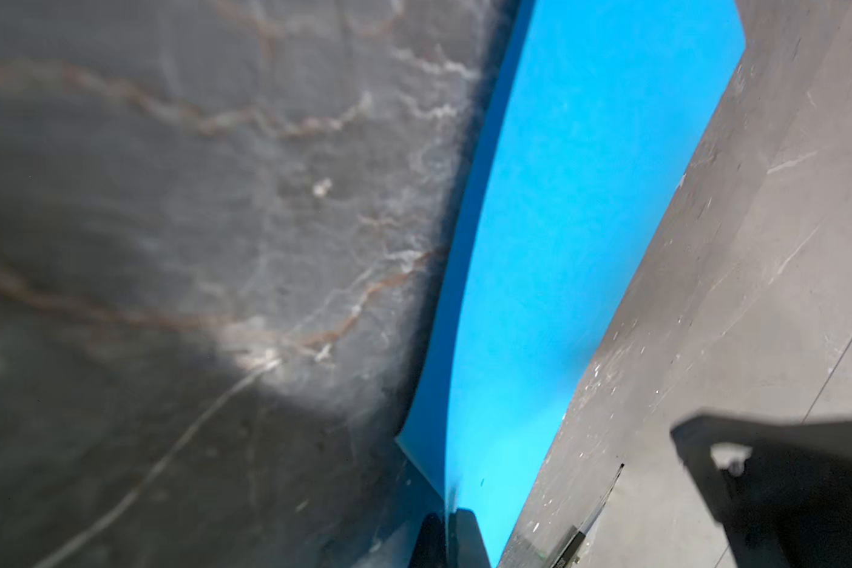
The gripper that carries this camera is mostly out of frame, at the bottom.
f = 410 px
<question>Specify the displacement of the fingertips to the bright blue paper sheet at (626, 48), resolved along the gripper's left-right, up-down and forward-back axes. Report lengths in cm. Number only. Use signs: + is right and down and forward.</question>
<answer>3.7, -9.4, 3.3</answer>
